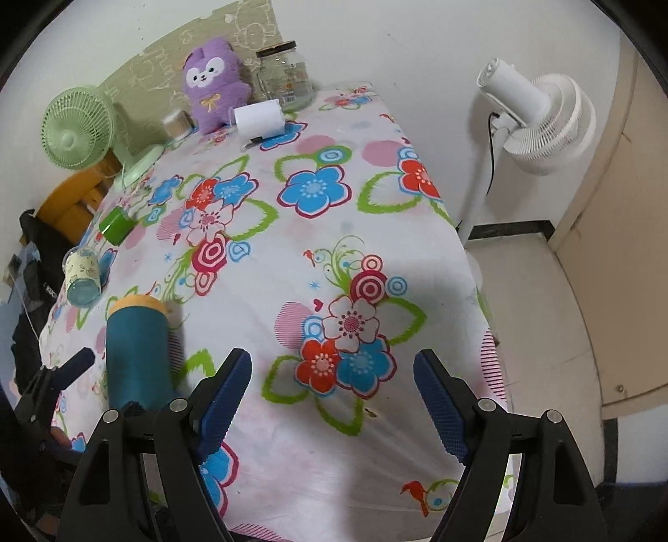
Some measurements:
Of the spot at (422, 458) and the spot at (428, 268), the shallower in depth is the spot at (422, 458).
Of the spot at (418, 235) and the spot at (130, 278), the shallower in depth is the spot at (418, 235).
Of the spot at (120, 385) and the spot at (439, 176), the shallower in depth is the spot at (120, 385).
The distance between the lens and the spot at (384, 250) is 0.208 meters.
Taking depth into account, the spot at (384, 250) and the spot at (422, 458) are 0.160 meters apart.
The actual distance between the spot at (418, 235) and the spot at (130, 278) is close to 0.345 meters.
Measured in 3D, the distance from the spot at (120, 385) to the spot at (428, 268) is 0.255 meters.
